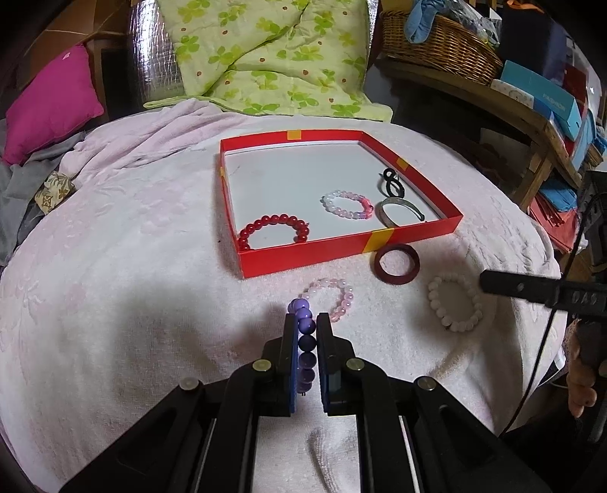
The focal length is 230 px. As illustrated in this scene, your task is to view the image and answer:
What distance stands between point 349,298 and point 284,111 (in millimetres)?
608

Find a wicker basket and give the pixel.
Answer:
(439,49)

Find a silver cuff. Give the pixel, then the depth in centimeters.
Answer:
(398, 212), 26.5 centimeters

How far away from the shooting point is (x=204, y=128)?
1.430ft

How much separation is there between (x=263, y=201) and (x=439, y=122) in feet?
3.500

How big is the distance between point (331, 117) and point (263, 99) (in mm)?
228

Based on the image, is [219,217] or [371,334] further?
[219,217]

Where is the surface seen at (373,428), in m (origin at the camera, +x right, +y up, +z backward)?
(0.017, -0.042, -0.045)

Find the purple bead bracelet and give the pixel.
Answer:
(303, 341)

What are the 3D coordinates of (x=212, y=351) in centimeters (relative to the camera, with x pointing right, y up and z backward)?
(-6.4, -6.5, -14.8)

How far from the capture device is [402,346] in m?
0.159

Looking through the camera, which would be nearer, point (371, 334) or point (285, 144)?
point (371, 334)

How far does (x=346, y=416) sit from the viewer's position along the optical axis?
126 millimetres

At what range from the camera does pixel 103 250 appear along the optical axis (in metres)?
0.198

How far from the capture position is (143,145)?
0.372 meters

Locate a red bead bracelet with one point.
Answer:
[273,229]

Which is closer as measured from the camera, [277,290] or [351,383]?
[351,383]

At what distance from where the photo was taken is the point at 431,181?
14.06 inches

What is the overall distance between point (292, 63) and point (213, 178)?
25.96 inches

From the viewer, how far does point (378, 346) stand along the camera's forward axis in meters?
0.160

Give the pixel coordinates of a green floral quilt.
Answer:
[265, 57]

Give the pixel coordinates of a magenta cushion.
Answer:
(53, 102)

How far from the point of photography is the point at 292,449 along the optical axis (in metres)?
0.110
